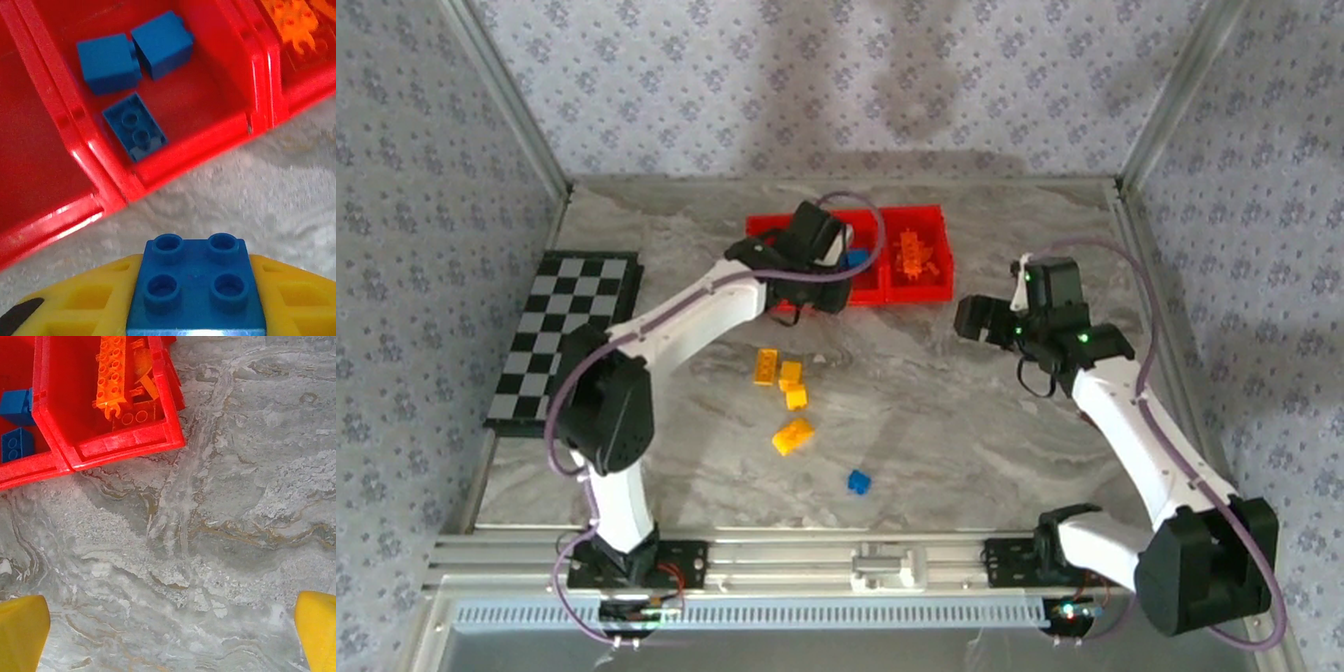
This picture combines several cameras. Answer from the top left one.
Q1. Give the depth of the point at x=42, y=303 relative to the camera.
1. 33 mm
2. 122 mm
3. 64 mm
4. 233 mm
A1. 3.

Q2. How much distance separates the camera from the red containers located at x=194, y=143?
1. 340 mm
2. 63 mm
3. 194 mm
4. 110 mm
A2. 3.

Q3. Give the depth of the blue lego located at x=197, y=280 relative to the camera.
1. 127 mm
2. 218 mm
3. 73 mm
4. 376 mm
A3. 3.

